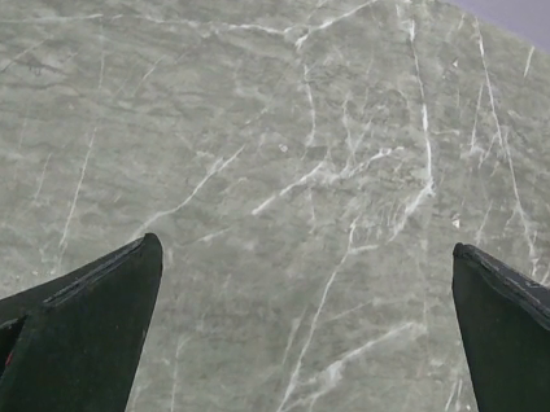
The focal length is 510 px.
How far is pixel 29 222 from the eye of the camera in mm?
334

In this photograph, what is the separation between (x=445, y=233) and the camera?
44.9 cm

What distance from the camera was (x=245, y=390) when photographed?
342mm

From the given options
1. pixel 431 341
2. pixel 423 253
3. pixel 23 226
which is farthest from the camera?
pixel 423 253

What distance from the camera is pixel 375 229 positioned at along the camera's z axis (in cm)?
42.4

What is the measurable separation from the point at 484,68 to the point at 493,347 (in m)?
0.526

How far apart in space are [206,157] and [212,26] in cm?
12.7

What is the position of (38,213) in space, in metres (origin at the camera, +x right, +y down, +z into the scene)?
(-0.150, 0.004, 0.338)

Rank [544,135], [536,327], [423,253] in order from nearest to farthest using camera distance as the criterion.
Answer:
1. [536,327]
2. [423,253]
3. [544,135]

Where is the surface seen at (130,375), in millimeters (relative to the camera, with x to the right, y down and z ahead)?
(-36, 43, 134)

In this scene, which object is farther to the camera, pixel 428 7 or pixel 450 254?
pixel 428 7

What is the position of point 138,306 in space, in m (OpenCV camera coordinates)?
(-0.035, 0.026, 0.137)

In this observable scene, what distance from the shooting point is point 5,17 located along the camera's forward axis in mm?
379

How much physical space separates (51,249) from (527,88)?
0.530 meters

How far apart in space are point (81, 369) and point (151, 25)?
0.366 m

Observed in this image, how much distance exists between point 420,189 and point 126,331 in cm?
37.3

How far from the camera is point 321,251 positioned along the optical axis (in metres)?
0.399

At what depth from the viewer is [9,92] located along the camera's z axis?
0.360 m

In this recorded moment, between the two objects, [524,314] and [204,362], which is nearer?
[524,314]

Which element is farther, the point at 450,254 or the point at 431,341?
the point at 450,254

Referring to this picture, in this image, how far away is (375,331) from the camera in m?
0.390

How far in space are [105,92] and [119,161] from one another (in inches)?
2.22

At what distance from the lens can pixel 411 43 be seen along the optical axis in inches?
20.80
